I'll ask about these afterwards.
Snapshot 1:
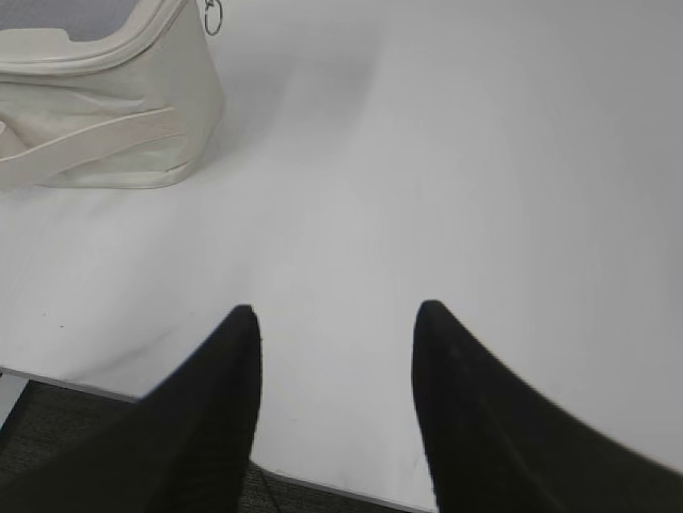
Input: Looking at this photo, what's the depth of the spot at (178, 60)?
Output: 15.2 inches
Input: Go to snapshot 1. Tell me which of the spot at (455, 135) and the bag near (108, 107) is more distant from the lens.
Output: the spot at (455, 135)
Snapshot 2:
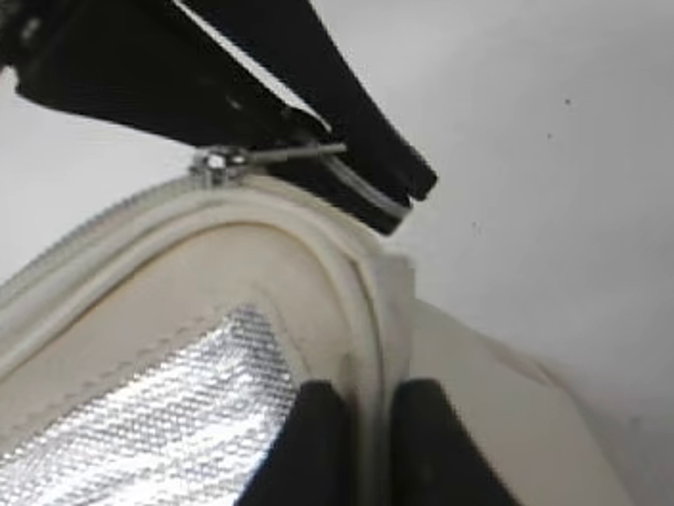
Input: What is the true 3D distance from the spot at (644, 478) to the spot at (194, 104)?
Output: 5.9 inches
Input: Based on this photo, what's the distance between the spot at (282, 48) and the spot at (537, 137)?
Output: 5.0 inches
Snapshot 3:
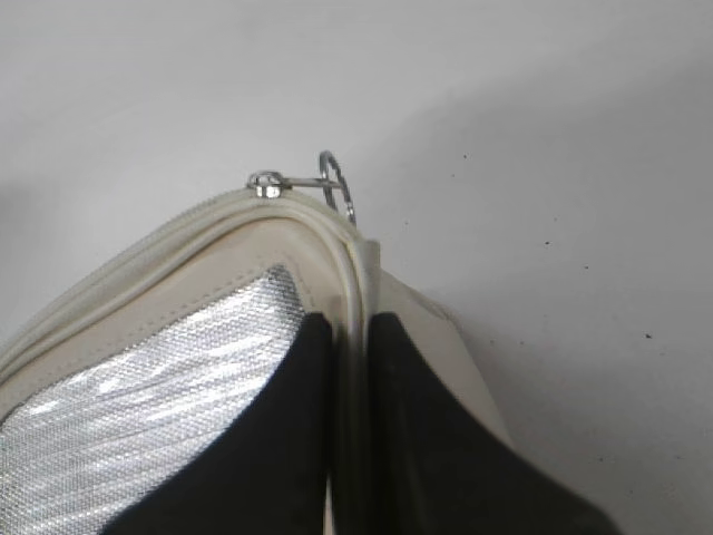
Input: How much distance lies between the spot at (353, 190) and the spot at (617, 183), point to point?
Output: 5.1 inches
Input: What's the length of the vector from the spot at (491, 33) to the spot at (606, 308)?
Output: 6.0 inches
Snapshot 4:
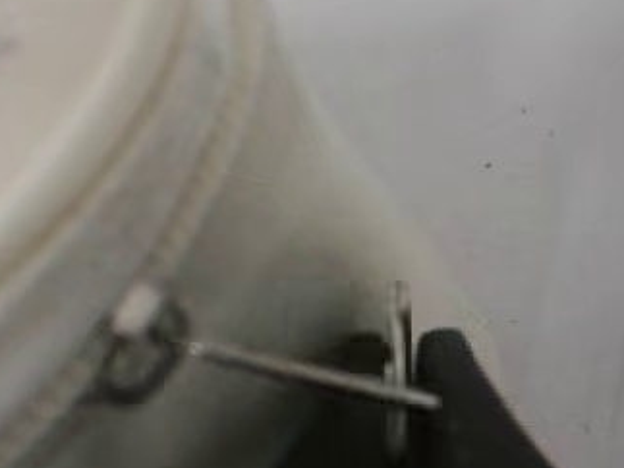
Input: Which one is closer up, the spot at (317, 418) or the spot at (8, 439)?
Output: the spot at (8, 439)
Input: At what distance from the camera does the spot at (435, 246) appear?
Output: 8.4 inches
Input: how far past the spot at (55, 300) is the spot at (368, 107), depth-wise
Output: 6.5 inches
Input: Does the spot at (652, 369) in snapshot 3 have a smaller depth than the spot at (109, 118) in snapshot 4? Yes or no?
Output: no
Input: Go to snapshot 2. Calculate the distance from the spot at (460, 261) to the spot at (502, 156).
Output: 1.3 inches
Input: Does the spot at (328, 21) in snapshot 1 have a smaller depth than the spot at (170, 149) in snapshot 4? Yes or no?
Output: no
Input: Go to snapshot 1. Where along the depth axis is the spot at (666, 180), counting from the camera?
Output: 16.1 inches
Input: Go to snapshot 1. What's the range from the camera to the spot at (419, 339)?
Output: 4.4 inches
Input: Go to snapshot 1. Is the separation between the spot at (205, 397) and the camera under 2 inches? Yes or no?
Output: no
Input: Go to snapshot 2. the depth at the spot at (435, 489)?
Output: 3.5 inches
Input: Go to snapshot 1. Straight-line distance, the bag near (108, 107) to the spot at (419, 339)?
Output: 14.0 inches
